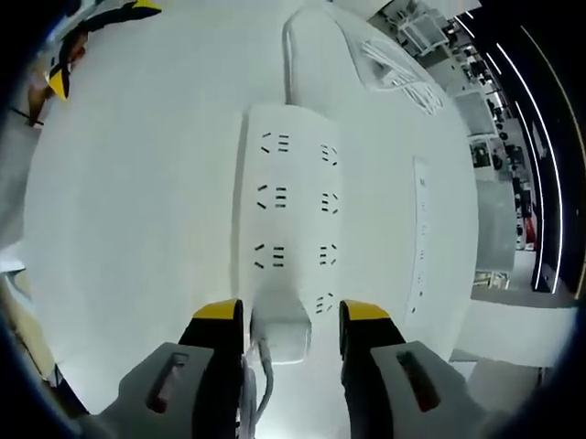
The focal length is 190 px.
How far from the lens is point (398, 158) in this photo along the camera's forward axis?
265 mm

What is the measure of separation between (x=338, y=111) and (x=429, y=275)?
1.140 feet

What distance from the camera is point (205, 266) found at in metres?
0.152

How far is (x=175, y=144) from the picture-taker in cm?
14.1

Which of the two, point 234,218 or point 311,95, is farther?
point 311,95

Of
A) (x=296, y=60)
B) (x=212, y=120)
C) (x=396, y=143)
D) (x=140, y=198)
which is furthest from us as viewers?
(x=396, y=143)

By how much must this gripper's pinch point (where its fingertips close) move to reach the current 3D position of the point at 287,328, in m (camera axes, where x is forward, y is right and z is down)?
(-0.033, -0.015, 0.006)

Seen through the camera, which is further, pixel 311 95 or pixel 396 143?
pixel 396 143

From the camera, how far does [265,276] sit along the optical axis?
14.9 cm

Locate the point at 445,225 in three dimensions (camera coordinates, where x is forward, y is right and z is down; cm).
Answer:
(34.0, 34.7, 1.4)

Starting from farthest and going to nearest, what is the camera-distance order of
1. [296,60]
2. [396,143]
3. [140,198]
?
1. [396,143]
2. [296,60]
3. [140,198]

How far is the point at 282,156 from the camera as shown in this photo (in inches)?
6.20

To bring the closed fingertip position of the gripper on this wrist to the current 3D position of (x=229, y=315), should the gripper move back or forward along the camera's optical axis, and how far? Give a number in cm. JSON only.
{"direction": "back", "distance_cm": 4.2}

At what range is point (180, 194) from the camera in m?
0.144

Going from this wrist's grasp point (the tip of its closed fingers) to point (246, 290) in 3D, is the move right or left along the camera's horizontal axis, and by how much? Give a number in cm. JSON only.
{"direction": "left", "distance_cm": 5.1}

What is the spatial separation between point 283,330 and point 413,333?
0.369 metres

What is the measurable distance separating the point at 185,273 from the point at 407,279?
0.317 m

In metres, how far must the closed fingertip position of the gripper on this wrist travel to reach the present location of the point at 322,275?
0.037

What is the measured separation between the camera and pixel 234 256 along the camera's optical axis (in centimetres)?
16.3

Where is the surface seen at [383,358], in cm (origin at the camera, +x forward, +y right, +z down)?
(5.4, 3.5, 5.4)

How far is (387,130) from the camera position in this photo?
0.258 meters

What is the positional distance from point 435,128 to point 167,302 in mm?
605

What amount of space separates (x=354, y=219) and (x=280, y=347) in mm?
165

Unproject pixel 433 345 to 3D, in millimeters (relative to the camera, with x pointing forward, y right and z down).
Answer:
(357, 409, 369)

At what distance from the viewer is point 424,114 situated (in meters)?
0.329

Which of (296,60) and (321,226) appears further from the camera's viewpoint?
(296,60)

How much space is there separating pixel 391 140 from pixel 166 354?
0.344m
